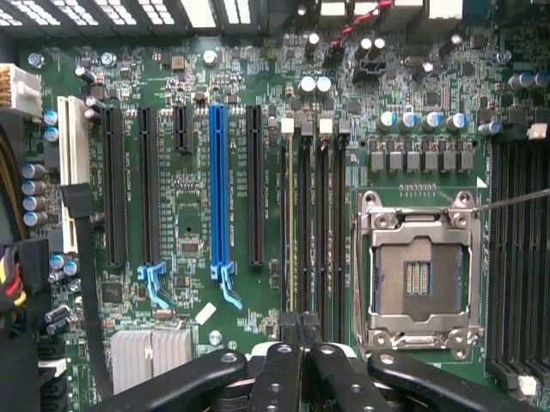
Prompt: What's the distance from my viewpoint to point 130,221, in cm?
Response: I'd estimate 20.1 cm.

Prompt: How far is point 472,63 from where the picture was taken, in cm?
Response: 19.8 cm or so.

Prompt: How far back from the lens is point 412,318, in cm?
Response: Looks like 20.1 cm.

